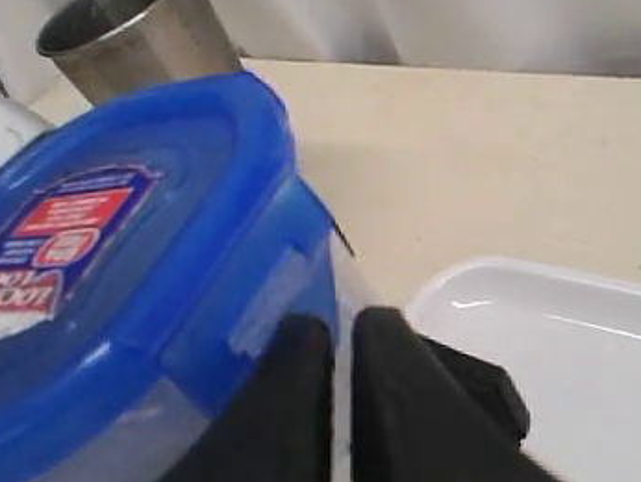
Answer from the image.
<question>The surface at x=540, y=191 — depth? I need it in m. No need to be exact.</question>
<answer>0.44 meters from the camera.</answer>
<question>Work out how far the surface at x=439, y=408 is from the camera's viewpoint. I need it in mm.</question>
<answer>Roughly 90 millimeters from the viewpoint.</answer>
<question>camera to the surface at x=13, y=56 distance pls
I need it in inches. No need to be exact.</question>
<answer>It's roughly 32 inches from the lens.</answer>
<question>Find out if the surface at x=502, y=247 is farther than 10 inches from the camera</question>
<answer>Yes</answer>
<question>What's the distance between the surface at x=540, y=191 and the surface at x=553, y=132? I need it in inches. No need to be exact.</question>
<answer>My estimate is 2 inches.</answer>
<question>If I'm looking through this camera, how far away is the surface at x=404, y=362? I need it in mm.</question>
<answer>I'd say 100 millimeters.</answer>
